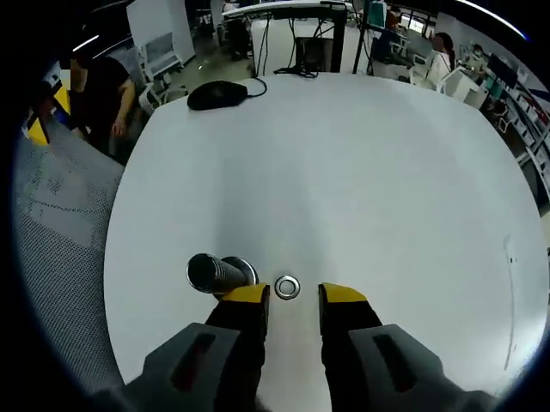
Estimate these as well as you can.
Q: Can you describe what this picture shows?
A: A gripper with yellow-tipped fingers reaches over a white table holding a few small metal parts and a black mouse, with people and office furniture in the background.
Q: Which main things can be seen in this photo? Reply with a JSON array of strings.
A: ["white table", "black computer mouse", "metal ring", "dark ribbed cylinder", "gripper fingers", "chairs", "people", "cables"]
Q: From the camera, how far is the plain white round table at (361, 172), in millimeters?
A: 182
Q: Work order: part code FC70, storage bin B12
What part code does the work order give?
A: FC70
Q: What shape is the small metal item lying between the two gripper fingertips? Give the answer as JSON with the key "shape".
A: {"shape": "ring"}
